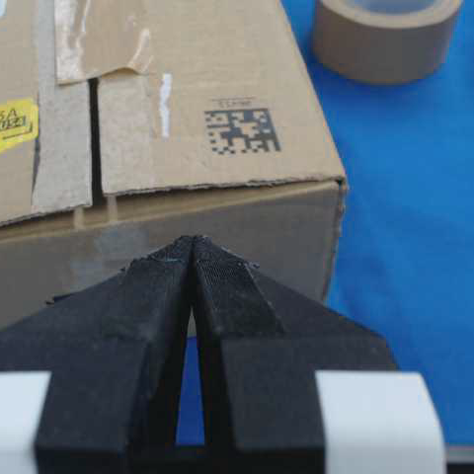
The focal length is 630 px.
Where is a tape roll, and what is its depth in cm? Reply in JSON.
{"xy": [384, 40], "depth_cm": 43.0}
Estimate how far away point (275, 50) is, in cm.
30.6
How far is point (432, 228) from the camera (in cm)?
37.1
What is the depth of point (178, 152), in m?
0.26
